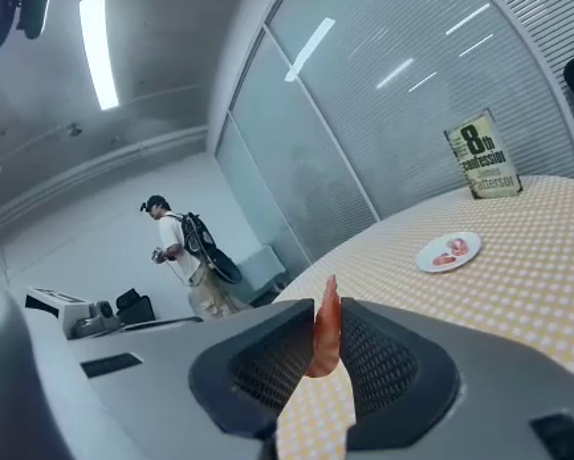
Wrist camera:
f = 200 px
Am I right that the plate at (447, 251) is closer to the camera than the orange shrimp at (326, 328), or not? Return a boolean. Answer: false
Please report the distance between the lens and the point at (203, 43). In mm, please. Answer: 1847 millimetres
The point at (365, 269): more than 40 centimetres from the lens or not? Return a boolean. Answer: true
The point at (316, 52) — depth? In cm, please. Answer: 92.8 centimetres
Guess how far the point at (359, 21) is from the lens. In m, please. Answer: 0.641 metres
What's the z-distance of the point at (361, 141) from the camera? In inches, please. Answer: 40.3 inches
